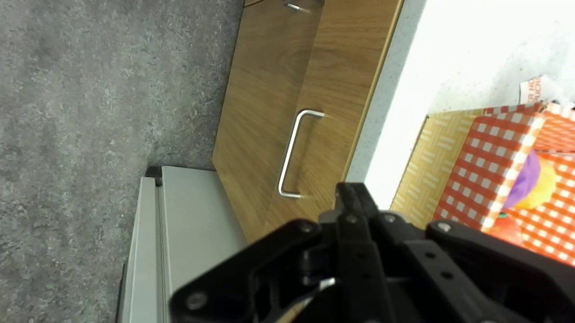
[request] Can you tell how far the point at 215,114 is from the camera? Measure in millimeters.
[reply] about 1106 mm
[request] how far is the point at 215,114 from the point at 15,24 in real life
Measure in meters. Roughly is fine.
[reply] about 0.56 m
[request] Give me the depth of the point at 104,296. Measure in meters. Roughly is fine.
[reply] about 1.19 m
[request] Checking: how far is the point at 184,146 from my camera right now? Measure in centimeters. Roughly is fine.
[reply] about 110 cm
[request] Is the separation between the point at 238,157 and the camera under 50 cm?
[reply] no
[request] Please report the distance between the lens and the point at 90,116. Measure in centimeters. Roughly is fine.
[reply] about 98 cm
